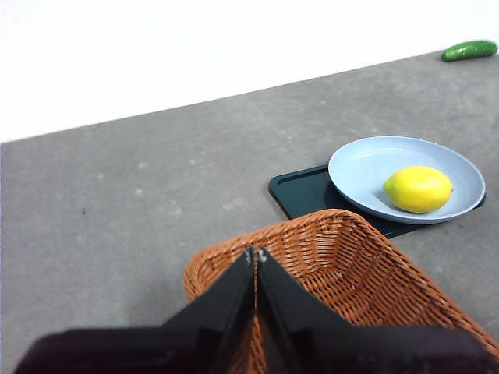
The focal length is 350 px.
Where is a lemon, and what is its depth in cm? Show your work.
Position in the image: (416, 188)
Endpoints: (418, 166), (418, 212)
Apparent size = 212 − 166 = 46 px
Actual size ≈ 5.9 cm
Distance from the camera = focal length × actual size / apparent size = 350 × 5.9 / 46 = 44.9 cm
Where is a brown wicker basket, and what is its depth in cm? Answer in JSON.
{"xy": [333, 252], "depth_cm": 38.9}
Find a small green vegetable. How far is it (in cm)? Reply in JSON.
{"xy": [473, 48], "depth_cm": 92.1}
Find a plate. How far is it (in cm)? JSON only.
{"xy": [364, 163], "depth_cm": 56.0}
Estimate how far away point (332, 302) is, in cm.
35.3
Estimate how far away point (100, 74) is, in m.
0.657
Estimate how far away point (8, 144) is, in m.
0.656
